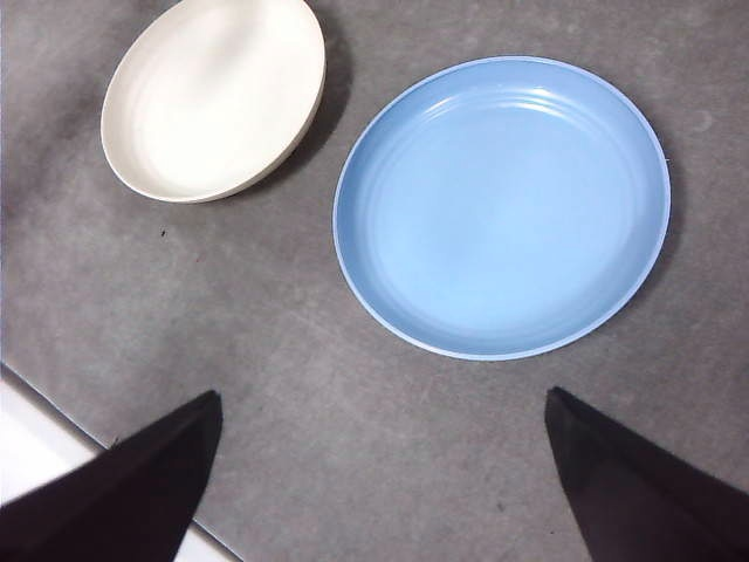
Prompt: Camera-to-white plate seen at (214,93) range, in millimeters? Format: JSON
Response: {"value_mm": 435}

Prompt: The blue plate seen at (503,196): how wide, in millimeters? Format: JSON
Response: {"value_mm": 198}

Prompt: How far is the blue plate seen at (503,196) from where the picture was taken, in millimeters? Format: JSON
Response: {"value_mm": 341}

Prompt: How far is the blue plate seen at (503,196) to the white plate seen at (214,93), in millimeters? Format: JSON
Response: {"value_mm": 255}

